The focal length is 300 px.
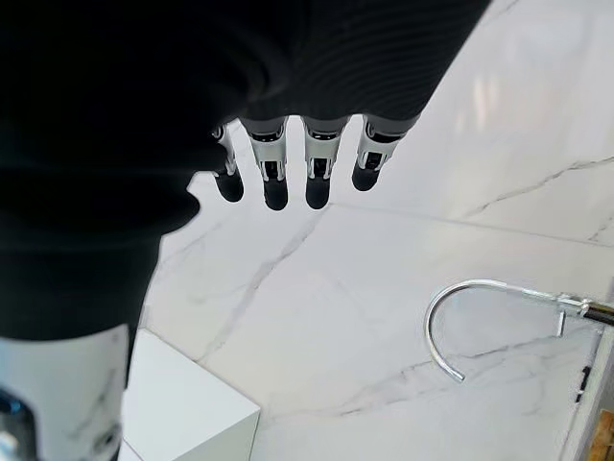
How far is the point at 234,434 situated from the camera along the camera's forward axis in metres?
0.886

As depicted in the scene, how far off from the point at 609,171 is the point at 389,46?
2.704 feet

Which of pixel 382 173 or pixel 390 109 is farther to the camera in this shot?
pixel 382 173

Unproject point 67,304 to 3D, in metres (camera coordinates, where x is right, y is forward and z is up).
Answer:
(-0.050, 0.066, -0.013)

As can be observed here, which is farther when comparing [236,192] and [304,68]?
[236,192]

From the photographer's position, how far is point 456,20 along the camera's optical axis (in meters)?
0.069

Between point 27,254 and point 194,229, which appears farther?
point 194,229

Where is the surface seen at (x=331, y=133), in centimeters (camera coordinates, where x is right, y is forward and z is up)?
(1.5, 11.6, 4.3)

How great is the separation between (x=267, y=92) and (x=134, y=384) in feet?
3.839

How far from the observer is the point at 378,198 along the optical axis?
2.768 ft

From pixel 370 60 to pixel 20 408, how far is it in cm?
17.9

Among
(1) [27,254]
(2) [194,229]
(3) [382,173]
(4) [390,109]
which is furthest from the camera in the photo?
(2) [194,229]

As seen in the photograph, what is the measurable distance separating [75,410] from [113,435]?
33 mm

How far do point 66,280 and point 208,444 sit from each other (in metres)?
0.925

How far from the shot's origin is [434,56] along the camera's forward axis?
0.075m

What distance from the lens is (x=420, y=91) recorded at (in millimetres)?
82

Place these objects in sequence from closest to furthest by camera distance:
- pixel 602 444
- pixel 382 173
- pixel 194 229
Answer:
pixel 602 444, pixel 382 173, pixel 194 229

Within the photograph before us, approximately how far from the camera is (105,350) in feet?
0.294

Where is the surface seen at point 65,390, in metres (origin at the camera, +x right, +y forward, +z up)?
(-0.066, 0.087, -0.042)

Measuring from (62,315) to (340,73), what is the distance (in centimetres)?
8.5

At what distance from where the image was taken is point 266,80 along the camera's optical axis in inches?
2.57

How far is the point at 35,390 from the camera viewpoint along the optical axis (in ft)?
0.286

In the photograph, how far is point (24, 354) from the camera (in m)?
0.082
